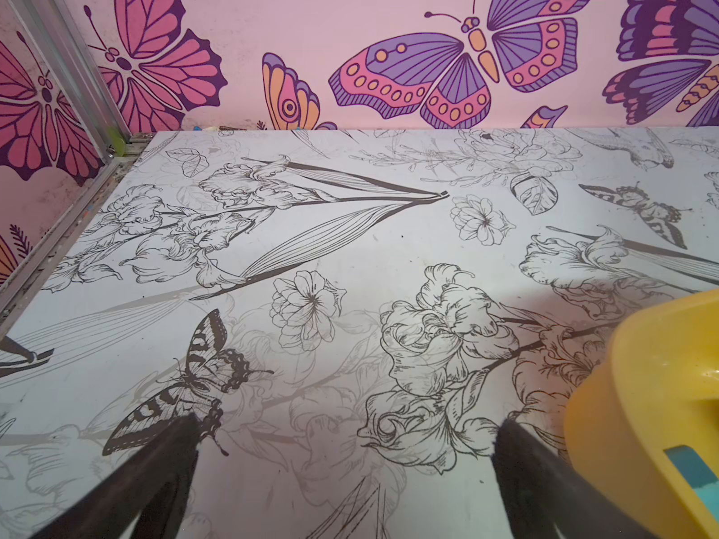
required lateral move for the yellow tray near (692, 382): Right
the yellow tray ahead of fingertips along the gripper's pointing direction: 7 centimetres
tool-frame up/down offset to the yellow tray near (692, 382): 5 centimetres down
